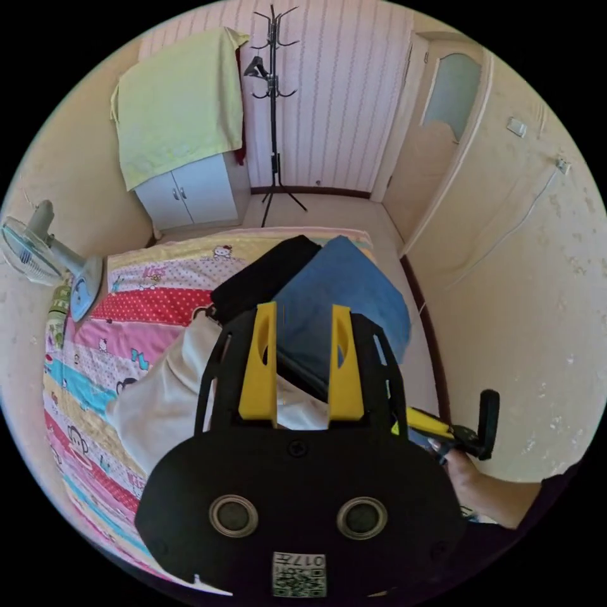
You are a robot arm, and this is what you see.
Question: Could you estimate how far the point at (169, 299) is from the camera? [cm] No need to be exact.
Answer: 54 cm

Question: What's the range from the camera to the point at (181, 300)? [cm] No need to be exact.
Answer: 55 cm

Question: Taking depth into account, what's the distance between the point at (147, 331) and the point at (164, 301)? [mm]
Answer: 125 mm

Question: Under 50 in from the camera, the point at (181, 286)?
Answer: yep

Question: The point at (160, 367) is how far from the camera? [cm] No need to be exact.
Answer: 31 cm

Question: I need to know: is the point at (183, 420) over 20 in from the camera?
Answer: nope

